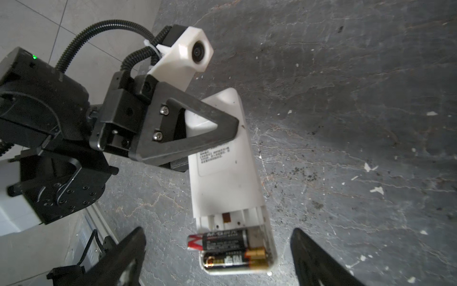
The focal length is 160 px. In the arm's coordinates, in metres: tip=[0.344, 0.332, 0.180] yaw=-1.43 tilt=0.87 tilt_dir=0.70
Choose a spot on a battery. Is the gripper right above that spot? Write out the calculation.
Battery: pixel (241, 238)
Going straight down, the gripper lands at: (228, 229)
Gap right in the picture ~ 0.009 m
Gap up in the picture ~ -0.004 m
Picture right, in the arm's axes = (cos(yaw), sin(yaw)) = (cos(-1.43), sin(-1.43)) = (0.140, -0.990)
Picture up, in the arm's axes = (-sin(yaw), cos(yaw)) = (0.990, 0.140)
Move = gap right * picture right + gap up * picture up = 0.009 * (0.140, -0.990) + (-0.004) * (0.990, 0.140) = (-0.003, -0.009) m
New position = tip + move = (0.344, 0.332) + (-0.003, -0.009) = (0.341, 0.323) m
Distance to move = sqrt((-0.003)**2 + (-0.009)**2) = 0.009 m
Lined up (within 0.02 m)? 0.009 < 0.02, so yes
